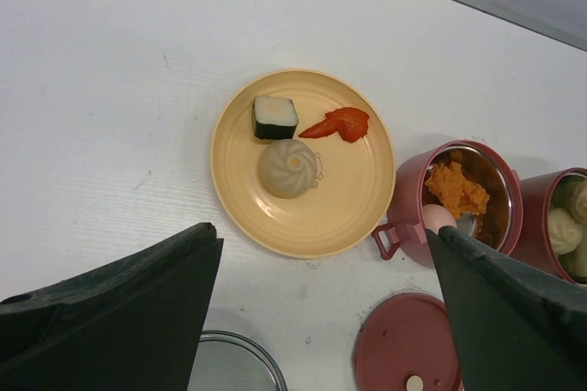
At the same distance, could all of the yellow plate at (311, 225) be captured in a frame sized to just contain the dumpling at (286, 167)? No
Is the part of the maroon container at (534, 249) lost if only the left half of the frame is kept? Yes
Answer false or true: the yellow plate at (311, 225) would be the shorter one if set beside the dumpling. False
